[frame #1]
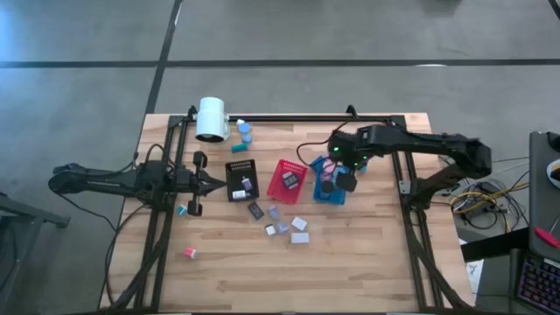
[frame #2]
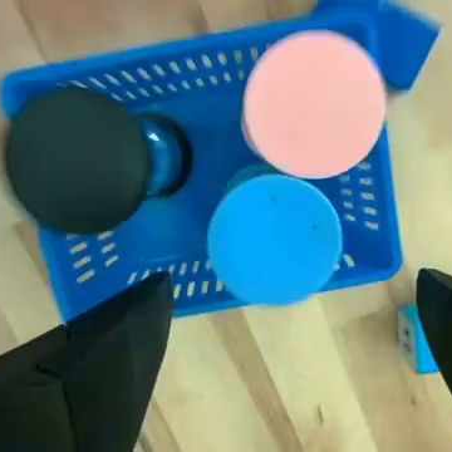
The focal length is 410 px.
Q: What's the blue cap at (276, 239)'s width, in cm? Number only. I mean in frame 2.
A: 4.4
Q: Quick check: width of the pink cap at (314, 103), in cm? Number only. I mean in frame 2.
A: 4.4
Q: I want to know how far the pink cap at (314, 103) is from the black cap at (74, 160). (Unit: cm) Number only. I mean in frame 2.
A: 7.6
